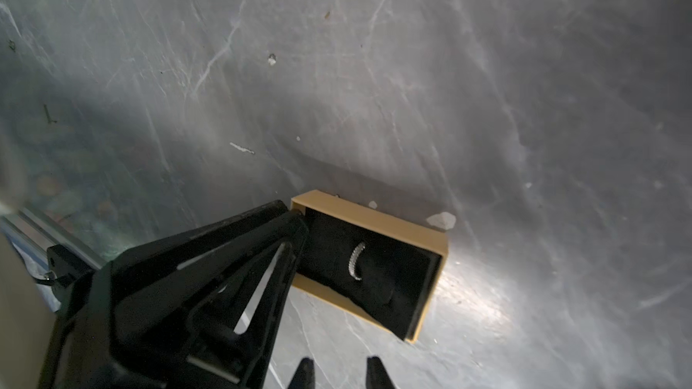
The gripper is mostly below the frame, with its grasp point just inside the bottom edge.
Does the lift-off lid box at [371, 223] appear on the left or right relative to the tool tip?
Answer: right
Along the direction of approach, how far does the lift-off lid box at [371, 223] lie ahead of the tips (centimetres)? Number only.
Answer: 5.4
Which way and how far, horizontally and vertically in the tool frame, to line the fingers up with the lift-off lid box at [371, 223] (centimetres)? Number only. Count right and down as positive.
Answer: 1.9, -3.0
